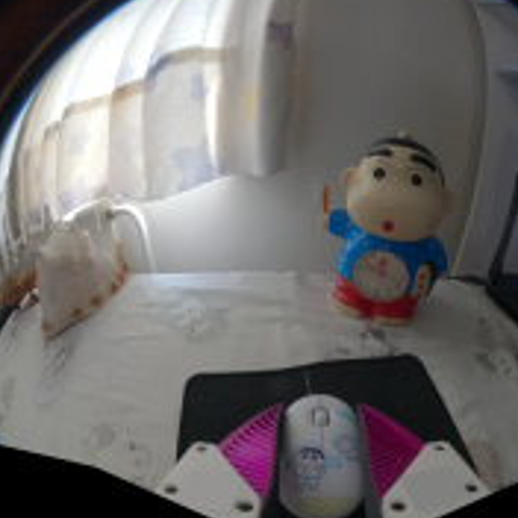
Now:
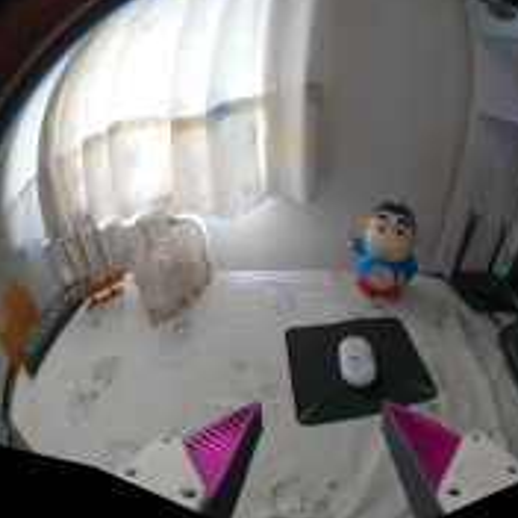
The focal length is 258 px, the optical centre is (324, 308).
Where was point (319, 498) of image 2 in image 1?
out of view
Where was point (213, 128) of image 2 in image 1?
[149, 85]
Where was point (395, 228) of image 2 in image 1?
[408, 170]
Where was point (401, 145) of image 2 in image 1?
[404, 104]
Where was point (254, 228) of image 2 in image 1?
[205, 220]
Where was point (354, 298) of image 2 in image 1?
[332, 319]
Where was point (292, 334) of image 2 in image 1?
[196, 389]
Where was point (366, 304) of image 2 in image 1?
[353, 329]
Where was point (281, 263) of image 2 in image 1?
[242, 270]
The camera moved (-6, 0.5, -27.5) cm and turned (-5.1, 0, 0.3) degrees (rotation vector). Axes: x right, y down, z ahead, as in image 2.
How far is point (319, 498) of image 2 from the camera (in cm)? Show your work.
Match in image 1: out of view, so can't triangulate
Depth by eye ≈ 28.0 cm
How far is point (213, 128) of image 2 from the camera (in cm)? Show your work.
Match in image 1: (149, 85)
Lens distortion: too large to triangulate
Depth by eye ≈ 47.4 cm
